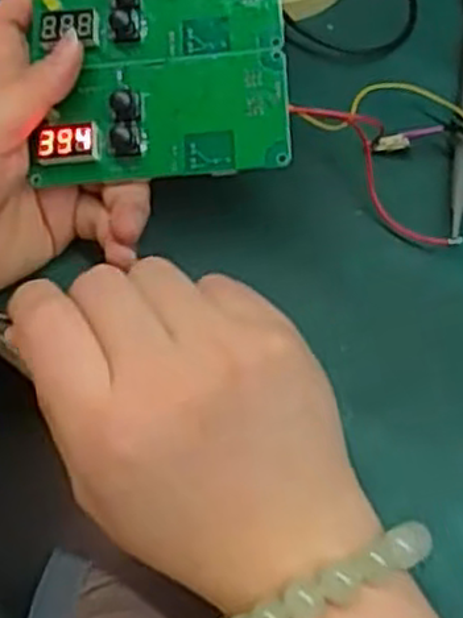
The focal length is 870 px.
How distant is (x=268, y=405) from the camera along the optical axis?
0.27 meters

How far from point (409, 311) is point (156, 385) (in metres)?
0.15

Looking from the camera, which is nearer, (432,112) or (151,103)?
(151,103)

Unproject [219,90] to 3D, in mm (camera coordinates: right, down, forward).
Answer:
(-5, -89, 344)

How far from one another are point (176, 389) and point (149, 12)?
0.571 feet

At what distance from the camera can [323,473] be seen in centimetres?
28.1

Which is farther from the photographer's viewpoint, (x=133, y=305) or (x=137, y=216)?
(x=137, y=216)

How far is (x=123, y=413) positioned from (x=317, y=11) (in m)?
0.27

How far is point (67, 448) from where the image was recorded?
0.852ft

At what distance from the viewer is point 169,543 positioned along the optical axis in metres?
0.27

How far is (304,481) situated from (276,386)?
3.0 centimetres

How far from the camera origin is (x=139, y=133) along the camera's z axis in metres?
0.35

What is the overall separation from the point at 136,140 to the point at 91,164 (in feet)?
0.07

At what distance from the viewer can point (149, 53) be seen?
0.35 meters

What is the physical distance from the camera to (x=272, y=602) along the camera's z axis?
0.880ft

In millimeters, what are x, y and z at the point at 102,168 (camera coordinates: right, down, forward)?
(-52, -57, 347)

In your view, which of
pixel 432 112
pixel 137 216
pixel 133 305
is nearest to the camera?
pixel 133 305

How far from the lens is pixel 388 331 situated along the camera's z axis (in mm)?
370

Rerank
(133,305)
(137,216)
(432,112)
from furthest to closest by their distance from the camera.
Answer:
(432,112), (137,216), (133,305)

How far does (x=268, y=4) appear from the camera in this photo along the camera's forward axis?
0.34 meters

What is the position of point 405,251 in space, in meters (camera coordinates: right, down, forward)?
(0.077, -0.026, 0.379)

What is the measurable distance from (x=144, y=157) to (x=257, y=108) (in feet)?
0.16
